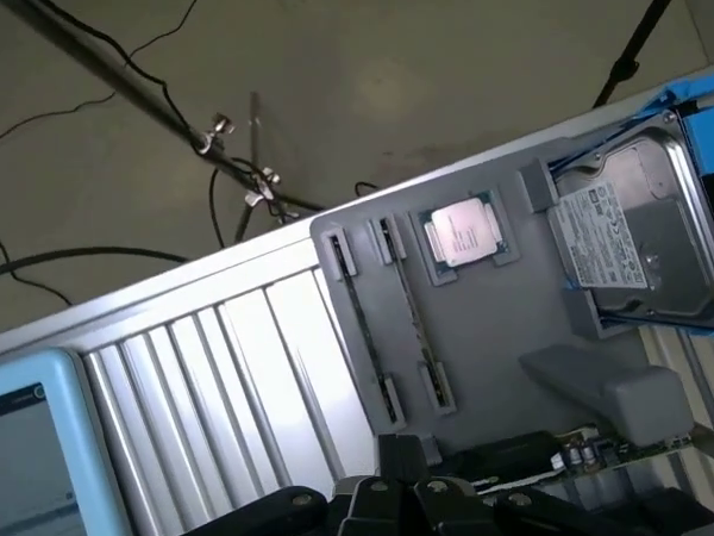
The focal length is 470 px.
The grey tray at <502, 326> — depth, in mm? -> About 340mm from the camera.
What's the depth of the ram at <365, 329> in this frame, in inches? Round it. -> About 13in from the camera.
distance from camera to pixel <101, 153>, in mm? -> Pixel <101, 153> sits about 1228mm away.
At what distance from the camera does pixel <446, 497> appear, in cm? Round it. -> Estimated at 10cm.
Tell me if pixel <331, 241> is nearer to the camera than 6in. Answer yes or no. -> no
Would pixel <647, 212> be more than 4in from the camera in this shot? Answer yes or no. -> yes
